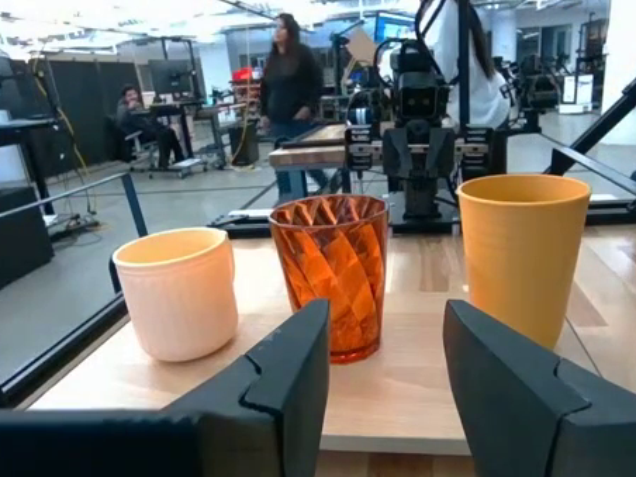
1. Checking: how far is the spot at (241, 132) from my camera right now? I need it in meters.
roughly 4.81 m
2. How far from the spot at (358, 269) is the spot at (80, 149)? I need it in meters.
roughly 4.56 m
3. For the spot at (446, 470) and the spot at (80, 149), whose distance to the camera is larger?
the spot at (80, 149)
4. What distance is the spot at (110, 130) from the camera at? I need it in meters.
roughly 4.59 m
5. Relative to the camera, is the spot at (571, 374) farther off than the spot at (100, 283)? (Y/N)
N
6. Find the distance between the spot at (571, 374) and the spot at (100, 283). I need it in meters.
roughly 3.01 m
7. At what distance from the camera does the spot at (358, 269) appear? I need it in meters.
roughly 0.33 m
